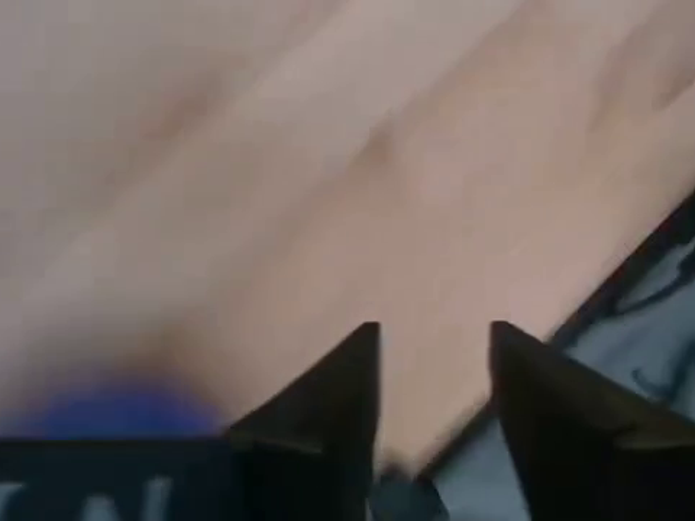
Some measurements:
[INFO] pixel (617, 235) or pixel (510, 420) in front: pixel (510, 420)
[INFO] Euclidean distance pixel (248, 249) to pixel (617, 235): 203 millimeters
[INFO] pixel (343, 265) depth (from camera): 209 millimeters
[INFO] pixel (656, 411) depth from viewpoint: 60 millimeters
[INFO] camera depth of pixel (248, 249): 194 millimeters
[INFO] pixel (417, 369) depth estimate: 237 millimeters
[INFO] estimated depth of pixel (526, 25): 202 millimeters
